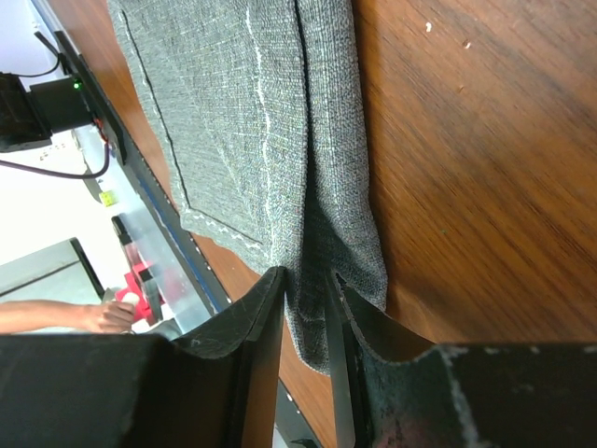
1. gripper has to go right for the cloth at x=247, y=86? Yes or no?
No.
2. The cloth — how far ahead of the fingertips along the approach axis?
Approx. 6.9cm.
